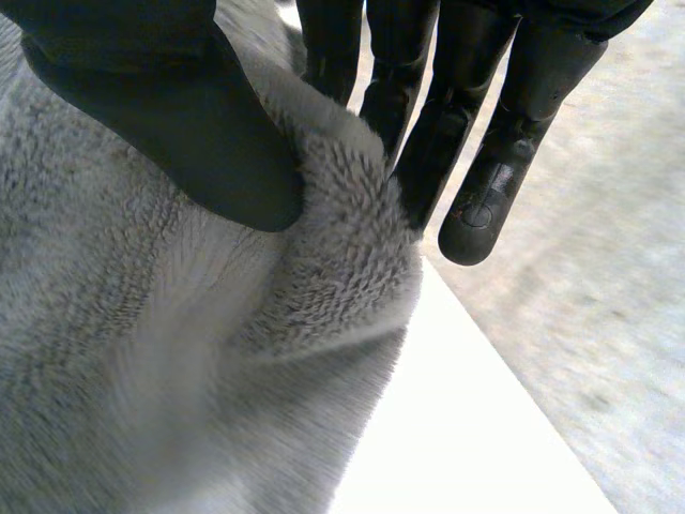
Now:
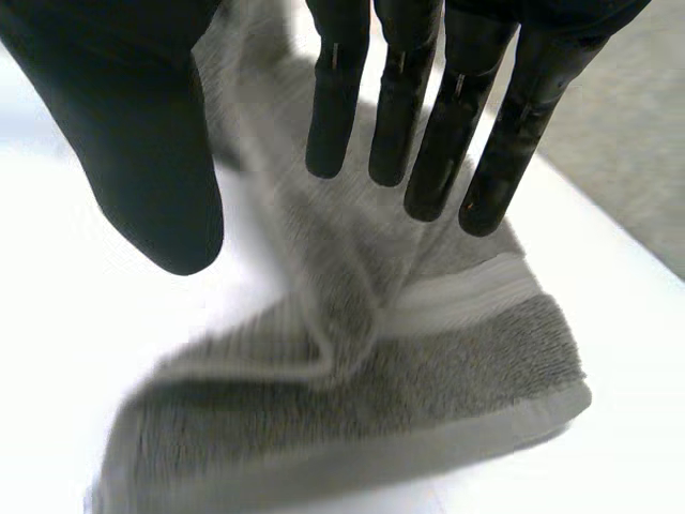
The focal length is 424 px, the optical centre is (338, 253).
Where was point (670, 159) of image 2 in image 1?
[510, 261]
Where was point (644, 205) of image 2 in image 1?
[487, 297]
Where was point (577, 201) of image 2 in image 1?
[435, 287]
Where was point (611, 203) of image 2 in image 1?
[461, 290]
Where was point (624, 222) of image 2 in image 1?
[469, 309]
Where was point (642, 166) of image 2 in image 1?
[488, 262]
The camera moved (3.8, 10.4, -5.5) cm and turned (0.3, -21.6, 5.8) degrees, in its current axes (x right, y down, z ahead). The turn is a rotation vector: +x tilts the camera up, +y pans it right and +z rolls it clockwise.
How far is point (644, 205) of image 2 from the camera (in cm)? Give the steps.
Same point in image 1: (487, 297)
Lens distortion: small
Without the rotation = (487, 297) rotated by (-0.3, 21.6, -5.8) degrees = (711, 282)
Shift in y = 282 − 205 = 77 px
Pixels from centre = 282 − 253 = 29 px
Depth = (focal length × move down − pixels from centre × move ahead) ÷ shift = (424 × 10.4 − 29 × (-5.5)) ÷ 77 = (4409.6 − (-159.5)) ÷ 77 = 4569.1 ÷ 77 = 59.3 cm
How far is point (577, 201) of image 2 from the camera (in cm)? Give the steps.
Same point in image 1: (435, 287)
Lens distortion: small
Without the rotation = (435, 287) rotated by (-0.3, 21.6, -5.8) degrees = (633, 275)
Shift in y = 275 − 201 = 74 px
Pixels from centre = 275 − 253 = 22 px
Depth = (focal length × move down − pixels from centre × move ahead) ÷ shift = (424 × 10.4 − 22 × (-5.5)) ÷ 74 = (4409.6 − (-121)) ÷ 74 = 4530.6 ÷ 74 = 61.2 cm
